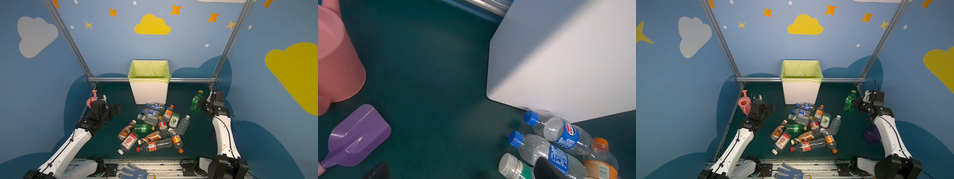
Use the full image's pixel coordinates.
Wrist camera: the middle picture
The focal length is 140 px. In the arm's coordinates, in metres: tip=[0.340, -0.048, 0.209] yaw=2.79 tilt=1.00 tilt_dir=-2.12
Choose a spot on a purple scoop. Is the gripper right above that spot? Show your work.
Purple scoop: at (359, 137)
Going straight down, the gripper lands at: (424, 167)
Gap right in the image ≈ -0.112 m
Gap up in the image ≈ 0.040 m
Image right, in the arm's axes = (cos(yaw), sin(yaw)) = (cos(2.79), sin(2.79)) = (-0.939, 0.344)
Image up, in the arm's axes = (-sin(yaw), cos(yaw)) = (-0.344, -0.939)
Move = gap right · image right + gap up · image up = -0.112 · (-0.939, 0.344) + 0.040 · (-0.344, -0.939) = (0.091, -0.076) m
Goal = tip + move = (0.340, -0.048) + (0.091, -0.076) = (0.431, -0.124) m
Distance to move = √(0.091² + (-0.076)²) = 0.119 m
Lined up (within 0.02 m)? 0.119 ≥ 0.02, so no
